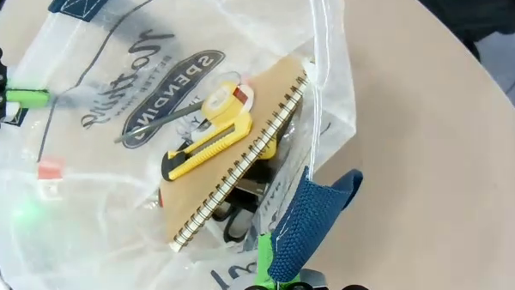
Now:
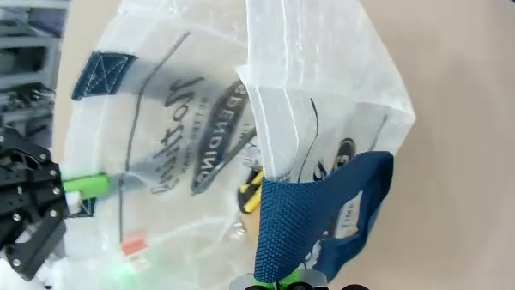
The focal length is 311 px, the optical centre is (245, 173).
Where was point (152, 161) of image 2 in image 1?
[94, 96]
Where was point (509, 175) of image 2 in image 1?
[426, 209]
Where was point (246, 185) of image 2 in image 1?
[175, 152]
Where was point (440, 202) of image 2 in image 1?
[356, 216]
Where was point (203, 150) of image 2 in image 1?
[147, 106]
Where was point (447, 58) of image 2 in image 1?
[401, 91]
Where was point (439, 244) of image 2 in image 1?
[345, 255]
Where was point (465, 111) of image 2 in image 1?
[402, 141]
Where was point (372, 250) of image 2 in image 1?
hidden
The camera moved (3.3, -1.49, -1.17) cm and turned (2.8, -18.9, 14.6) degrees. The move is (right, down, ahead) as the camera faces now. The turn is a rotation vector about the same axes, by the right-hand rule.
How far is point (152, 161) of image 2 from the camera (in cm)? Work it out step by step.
Match in image 1: (94, 96)
Lens distortion: too large to triangulate
Estimated depth ≈ 28.1 cm
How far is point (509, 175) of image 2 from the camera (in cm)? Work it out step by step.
Match in image 1: (426, 209)
Lens distortion: too large to triangulate
Estimated depth ≈ 26.7 cm
